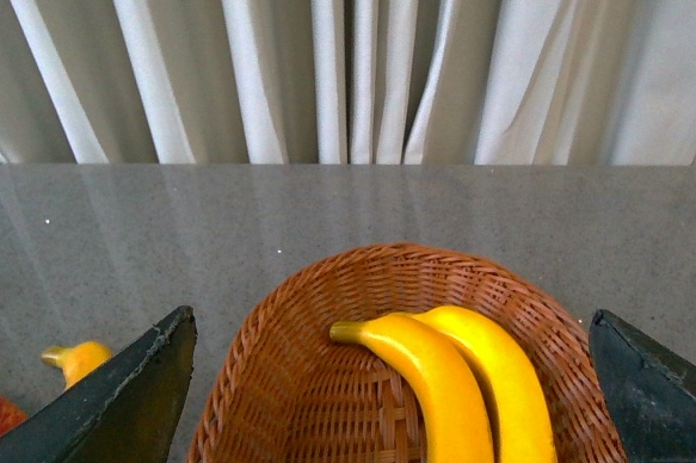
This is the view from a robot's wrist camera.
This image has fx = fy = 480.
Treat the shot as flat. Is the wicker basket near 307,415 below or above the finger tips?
Below
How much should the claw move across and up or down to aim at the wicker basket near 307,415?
Left 1.6 inches, down 8.3 inches
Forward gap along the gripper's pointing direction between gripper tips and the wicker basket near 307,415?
5.4 inches
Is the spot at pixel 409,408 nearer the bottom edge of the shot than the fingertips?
Yes
